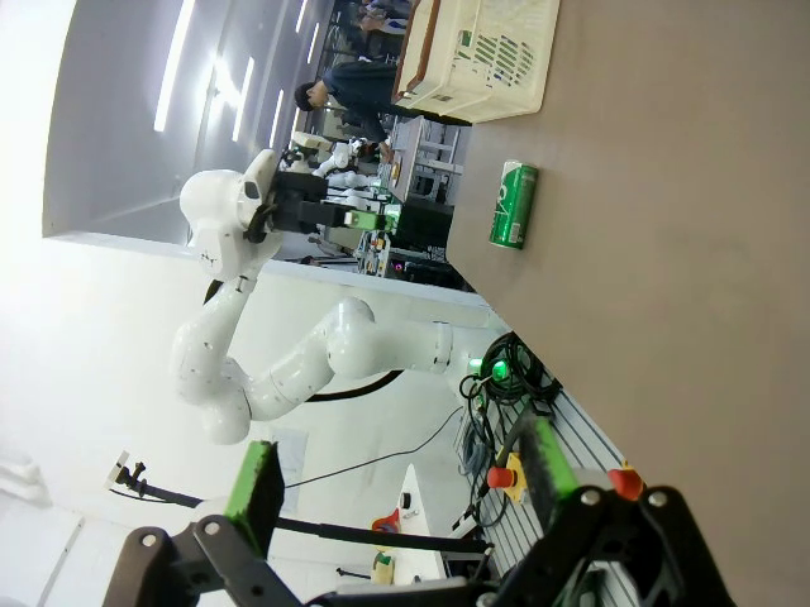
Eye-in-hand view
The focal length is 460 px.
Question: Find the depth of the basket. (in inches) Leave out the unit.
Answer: 24.4

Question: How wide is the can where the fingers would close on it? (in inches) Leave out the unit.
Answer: 2.3

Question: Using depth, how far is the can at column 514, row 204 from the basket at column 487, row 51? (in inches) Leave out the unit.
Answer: 9.8

